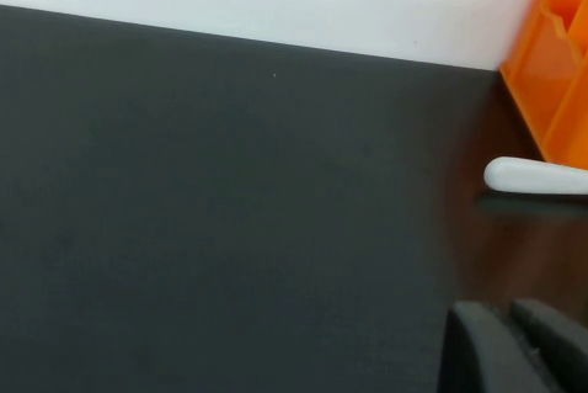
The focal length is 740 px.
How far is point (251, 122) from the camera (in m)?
0.480
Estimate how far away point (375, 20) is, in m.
0.556
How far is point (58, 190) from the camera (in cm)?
40.6
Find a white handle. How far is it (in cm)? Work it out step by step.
Position in the image: (509, 175)
Opposite edges: (546, 192), (548, 162)
Size in the image = sqrt((548 - 546)^2 + (192 - 162)^2) = 30 px
True size ≈ 1.8 cm
Depth = focal length * true size / size in the image = 740 * 1.8 / 30 = 44.4 cm
